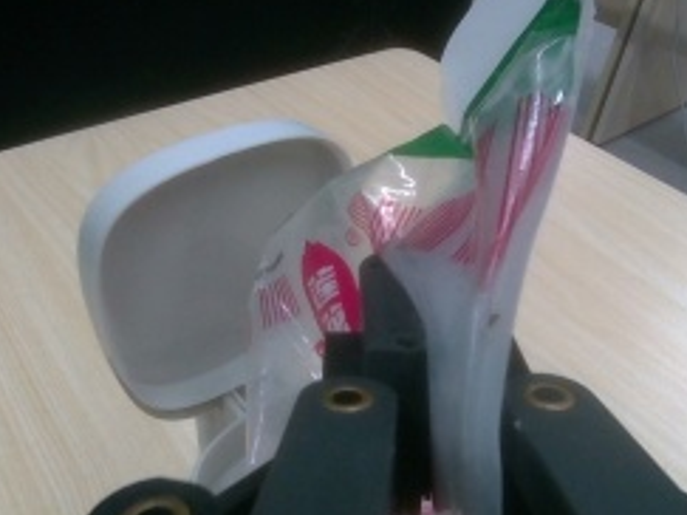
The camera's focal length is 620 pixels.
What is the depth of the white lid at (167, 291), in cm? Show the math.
True span ≈ 7.1 cm
Endpoints: (123, 383), (247, 125)
Span in pixels = sqrt((247 - 123)^2 + (383 - 125)^2) = 286 px
Distance = focal length * true span / span in pixels = 620 * 7.1 / 286 = 15.4 cm
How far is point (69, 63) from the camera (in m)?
0.481
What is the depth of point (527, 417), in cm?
6.9
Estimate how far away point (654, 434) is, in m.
0.303
